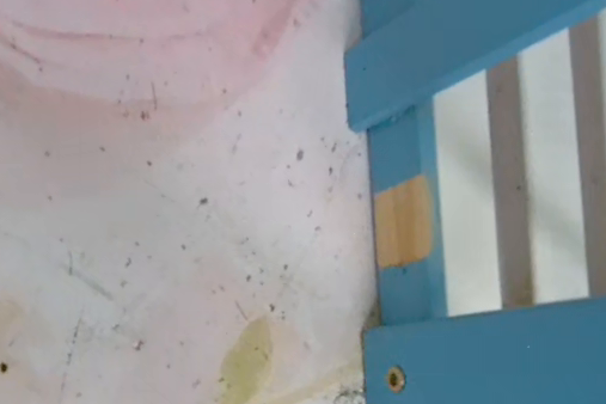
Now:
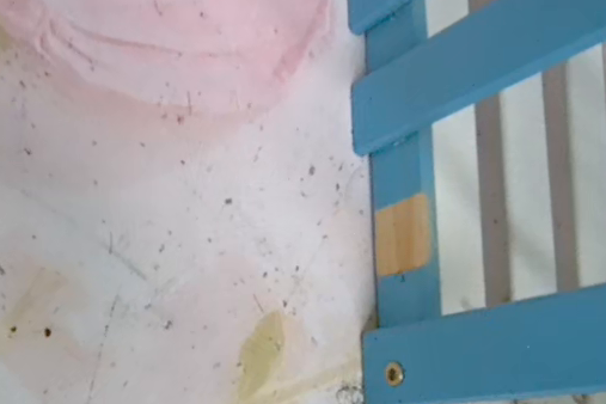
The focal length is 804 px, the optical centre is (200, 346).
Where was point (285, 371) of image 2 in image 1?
[274, 381]
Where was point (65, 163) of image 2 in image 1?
[13, 179]
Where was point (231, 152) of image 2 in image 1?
[204, 145]
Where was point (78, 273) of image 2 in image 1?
[34, 299]
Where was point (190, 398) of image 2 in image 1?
out of view
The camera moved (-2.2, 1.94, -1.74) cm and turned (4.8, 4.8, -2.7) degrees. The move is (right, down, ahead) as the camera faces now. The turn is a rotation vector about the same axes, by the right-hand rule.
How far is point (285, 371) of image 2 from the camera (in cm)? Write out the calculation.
Match in image 1: (274, 381)
Lens distortion: small
Corrected for the turn = (274, 381) rotated by (-4.8, -4.8, 2.7) degrees = (203, 451)
Parallax in x = 203 - 285 = -82 px
Pixels from centre = 203 - 200 = 3 px
Depth = (focal length * move right - pixels from centre * move ahead) / parallax = (804 * (-2.2) - 3 * (-1.74)) / (-82) = (-1768.8 - (-5.22)) / (-82) = -1763.58 / (-82) = 21.5 cm
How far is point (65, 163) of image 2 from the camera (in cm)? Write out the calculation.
Match in image 1: (13, 179)
Lens distortion: small, but non-square pixels can throw off triangulation
Depth by eye ~ 19.3 cm
